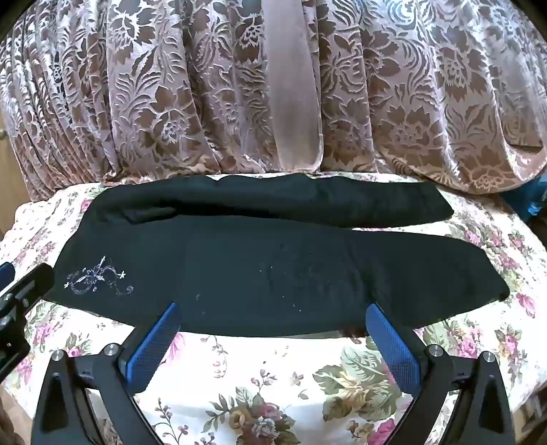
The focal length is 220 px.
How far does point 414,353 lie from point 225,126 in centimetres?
50.5

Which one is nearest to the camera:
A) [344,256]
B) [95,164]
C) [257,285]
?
[257,285]

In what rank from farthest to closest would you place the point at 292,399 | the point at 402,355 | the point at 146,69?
1. the point at 146,69
2. the point at 292,399
3. the point at 402,355

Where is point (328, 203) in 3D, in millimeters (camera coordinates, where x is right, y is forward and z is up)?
(92, 365, 33)

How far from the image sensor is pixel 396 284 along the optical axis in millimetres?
249

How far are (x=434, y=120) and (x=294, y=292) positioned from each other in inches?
19.56

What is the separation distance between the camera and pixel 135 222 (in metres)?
0.35

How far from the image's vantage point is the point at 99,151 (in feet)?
1.53

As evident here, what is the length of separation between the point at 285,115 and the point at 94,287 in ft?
1.57

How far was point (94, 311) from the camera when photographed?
0.21 meters

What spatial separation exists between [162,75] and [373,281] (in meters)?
0.56

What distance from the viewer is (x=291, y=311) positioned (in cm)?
22.6

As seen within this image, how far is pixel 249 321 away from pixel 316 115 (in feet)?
1.34

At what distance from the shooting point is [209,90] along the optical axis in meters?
0.41

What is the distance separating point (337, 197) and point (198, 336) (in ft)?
1.01

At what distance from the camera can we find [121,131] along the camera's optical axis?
0.44 m

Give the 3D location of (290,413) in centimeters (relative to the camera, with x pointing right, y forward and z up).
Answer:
(1.5, 13.8, -16.3)

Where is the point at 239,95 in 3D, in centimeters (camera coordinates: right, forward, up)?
(-7.4, 42.5, 27.8)

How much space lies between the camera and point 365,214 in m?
0.36

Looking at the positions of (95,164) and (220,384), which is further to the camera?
(95,164)

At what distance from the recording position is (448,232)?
1.136 feet

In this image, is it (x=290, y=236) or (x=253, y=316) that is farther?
(x=290, y=236)

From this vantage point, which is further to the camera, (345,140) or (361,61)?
(345,140)
